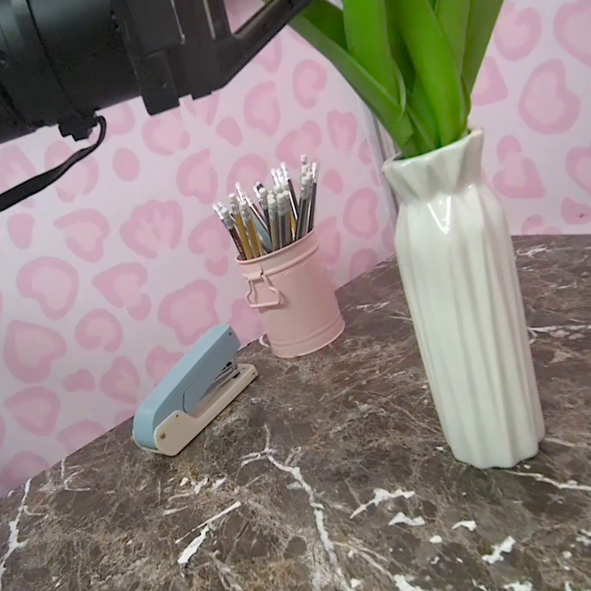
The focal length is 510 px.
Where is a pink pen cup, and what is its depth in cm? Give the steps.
Location: (290, 286)
Edges: (276, 251), (309, 352)
Apparent size = sqrt((309 - 276)^2 + (352 - 251)^2) = 106 px
Real size: about 11.0 cm
Distance = focal length * real size / apparent size = 510 * 11.0 / 106 = 52.9 cm
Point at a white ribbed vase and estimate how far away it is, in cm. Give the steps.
Location: (451, 232)
Edges: (432, 152), (503, 467)
Apparent size = sqrt((503 - 432)^2 + (467 - 152)^2) = 323 px
Real size: about 17.8 cm
Distance = focal length * real size / apparent size = 510 * 17.8 / 323 = 28.1 cm
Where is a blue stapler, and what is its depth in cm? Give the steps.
Location: (204, 381)
Edges: (140, 445), (238, 347)
Apparent size = sqrt((238 - 140)^2 + (445 - 347)^2) = 139 px
Real size: about 14.2 cm
Distance = focal length * real size / apparent size = 510 * 14.2 / 139 = 52.1 cm
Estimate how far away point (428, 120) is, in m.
0.25
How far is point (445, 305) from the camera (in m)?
0.28
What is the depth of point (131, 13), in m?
0.18
